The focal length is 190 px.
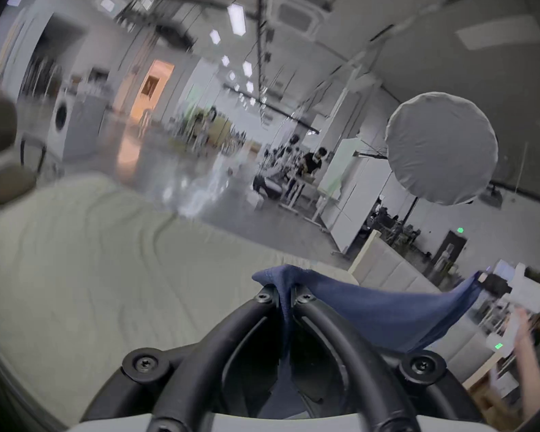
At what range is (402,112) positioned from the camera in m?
0.924

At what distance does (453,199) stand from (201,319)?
1.636m

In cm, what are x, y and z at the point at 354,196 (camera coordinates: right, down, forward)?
(161.6, -37.0, 348.4)

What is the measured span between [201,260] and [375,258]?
1.143m

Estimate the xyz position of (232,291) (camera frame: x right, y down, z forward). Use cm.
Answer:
(-16.4, 32.2, 78.7)

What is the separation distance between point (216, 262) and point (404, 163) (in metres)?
1.379

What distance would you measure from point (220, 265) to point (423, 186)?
143.9 centimetres

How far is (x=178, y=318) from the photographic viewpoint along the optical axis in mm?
545

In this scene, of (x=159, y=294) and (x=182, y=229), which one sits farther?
(x=182, y=229)

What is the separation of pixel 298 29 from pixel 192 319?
150.02 inches

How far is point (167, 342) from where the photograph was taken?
1.465 feet

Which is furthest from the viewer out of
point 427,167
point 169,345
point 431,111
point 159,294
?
point 427,167

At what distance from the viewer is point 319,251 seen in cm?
298.2

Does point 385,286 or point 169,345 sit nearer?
point 169,345

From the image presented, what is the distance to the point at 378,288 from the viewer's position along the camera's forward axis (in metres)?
1.106

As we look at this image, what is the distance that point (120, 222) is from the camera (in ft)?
2.655

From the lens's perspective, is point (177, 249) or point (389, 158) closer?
point (177, 249)

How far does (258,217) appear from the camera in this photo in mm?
3348

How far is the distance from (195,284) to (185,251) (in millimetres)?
220

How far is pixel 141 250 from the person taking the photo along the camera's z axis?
2.409 feet

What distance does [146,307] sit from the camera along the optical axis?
0.515 meters

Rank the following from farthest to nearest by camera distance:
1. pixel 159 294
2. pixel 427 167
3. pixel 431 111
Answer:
pixel 427 167 → pixel 431 111 → pixel 159 294

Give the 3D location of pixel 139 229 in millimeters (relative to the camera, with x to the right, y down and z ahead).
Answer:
(-662, 81, 848)
